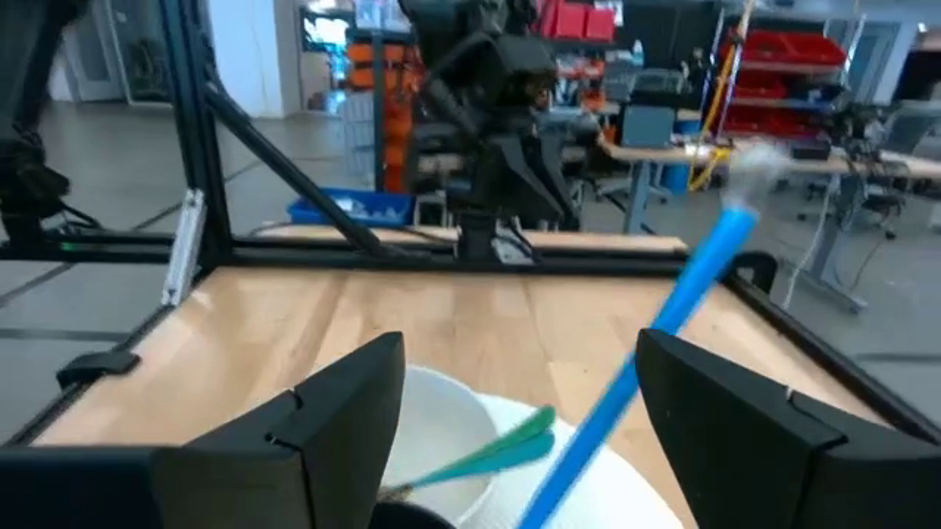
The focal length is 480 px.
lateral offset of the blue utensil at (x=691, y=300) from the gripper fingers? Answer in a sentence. The side-to-side move that centers the gripper on the blue utensil at (x=691, y=300) is 40 millimetres to the right.
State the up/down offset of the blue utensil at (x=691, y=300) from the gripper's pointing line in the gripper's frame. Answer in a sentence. According to the wrist camera, the blue utensil at (x=691, y=300) sits relative to the claw's center line at 10 millimetres up.
